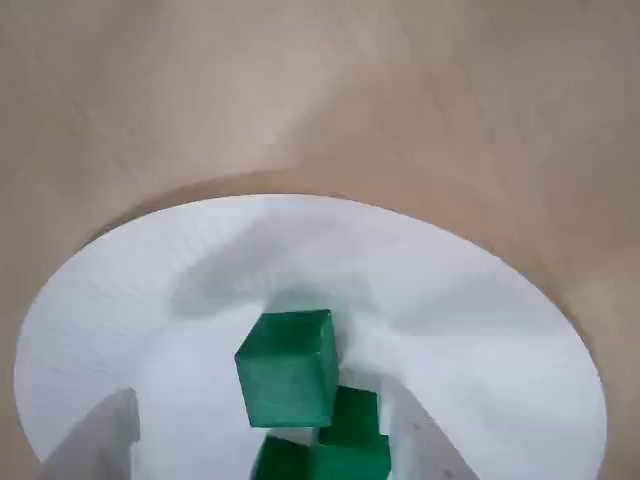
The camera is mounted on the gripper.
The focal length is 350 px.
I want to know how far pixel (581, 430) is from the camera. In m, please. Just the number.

0.110

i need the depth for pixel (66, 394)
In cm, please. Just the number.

12.6

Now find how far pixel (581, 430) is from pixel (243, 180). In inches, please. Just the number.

5.2

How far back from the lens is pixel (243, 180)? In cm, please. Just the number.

9.5

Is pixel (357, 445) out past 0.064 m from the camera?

Yes

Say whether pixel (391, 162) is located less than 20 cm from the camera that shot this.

Yes

